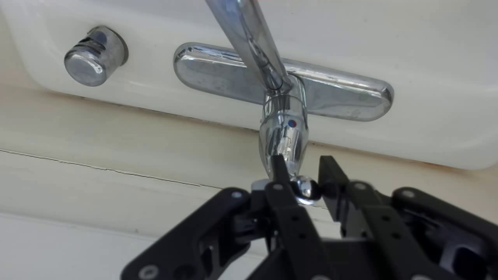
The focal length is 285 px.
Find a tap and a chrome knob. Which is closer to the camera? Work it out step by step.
Tap: at (286, 130), depth ≈ 25.0 cm
Chrome knob: at (94, 56), depth ≈ 28.3 cm
Comparison: 25.0 < 28.3
Closer to the camera: tap
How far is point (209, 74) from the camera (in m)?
0.33
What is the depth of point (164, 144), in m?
0.39
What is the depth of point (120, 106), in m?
0.40
